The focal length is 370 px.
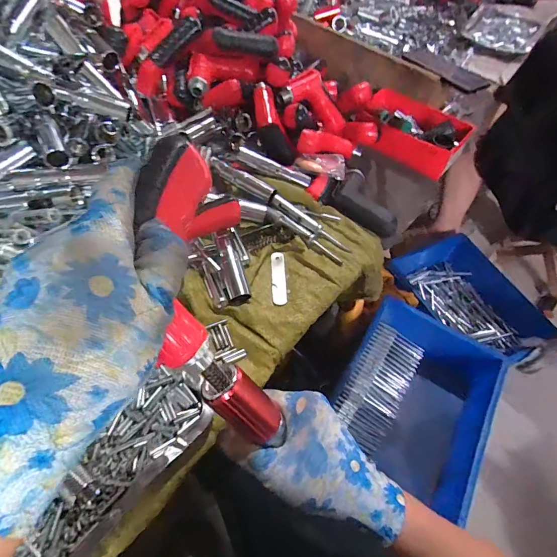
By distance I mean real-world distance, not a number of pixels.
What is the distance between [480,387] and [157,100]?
2.995ft

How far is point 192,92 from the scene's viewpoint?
22.21 inches

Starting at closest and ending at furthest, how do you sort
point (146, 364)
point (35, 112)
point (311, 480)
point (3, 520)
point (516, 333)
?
point (3, 520)
point (146, 364)
point (311, 480)
point (35, 112)
point (516, 333)

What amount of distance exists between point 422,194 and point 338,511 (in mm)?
569

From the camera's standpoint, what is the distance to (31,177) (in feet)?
1.577

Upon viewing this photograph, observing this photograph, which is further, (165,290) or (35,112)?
(35,112)

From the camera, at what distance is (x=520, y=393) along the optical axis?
1066 mm

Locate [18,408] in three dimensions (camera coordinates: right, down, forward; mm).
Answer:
(-96, 48, 138)

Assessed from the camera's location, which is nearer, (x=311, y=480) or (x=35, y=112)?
(x=311, y=480)

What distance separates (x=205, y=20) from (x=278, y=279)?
489 mm

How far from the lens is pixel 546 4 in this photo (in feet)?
3.730

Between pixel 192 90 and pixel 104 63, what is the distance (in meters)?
0.122

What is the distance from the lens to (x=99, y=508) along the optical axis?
34.4 centimetres

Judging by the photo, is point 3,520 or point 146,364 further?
point 146,364

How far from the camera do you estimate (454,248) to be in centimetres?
123.7

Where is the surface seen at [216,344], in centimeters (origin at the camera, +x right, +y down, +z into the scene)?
(-7.6, 8.0, 45.5)

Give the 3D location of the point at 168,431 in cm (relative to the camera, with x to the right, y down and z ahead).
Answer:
(-11.3, 15.7, 38.4)

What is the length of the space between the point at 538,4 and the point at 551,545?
159.1 cm

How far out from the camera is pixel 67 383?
0.477 ft

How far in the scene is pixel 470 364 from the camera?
2.891ft

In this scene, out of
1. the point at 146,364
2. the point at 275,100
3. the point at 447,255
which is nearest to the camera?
the point at 146,364

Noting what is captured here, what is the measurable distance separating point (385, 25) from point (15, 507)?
107.0 centimetres

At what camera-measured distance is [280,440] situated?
0.945 feet
